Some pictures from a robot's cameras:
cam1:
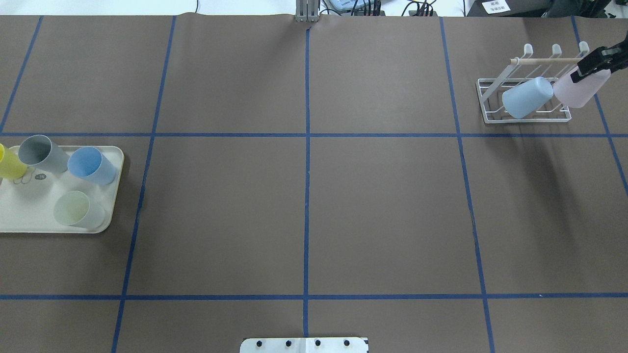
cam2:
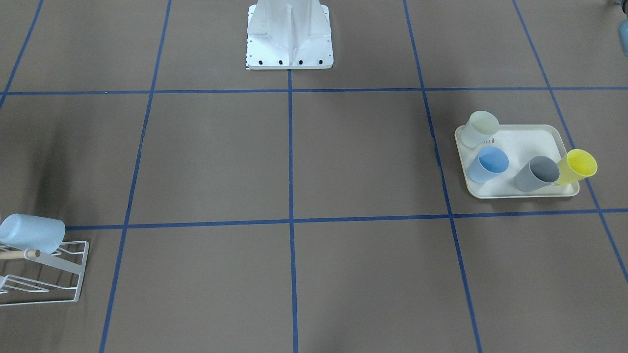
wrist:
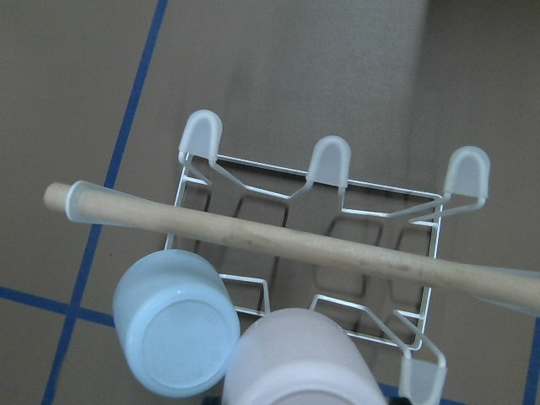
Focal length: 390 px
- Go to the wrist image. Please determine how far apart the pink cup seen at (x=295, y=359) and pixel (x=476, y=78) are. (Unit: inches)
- About 12.8 in.
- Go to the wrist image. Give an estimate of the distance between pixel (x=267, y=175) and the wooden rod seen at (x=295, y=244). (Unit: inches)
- About 7.3 in.
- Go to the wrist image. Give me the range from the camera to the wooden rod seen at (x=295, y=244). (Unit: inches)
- About 7.0 in.
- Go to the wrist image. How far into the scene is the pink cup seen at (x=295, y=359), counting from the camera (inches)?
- About 5.9 in.
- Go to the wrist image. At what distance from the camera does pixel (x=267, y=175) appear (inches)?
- About 14.1 in.
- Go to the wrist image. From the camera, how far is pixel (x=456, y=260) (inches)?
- About 13.4 in.
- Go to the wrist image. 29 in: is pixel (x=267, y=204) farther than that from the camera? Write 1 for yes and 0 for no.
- 0
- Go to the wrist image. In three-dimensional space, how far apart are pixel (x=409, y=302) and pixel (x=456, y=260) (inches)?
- About 2.2 in.
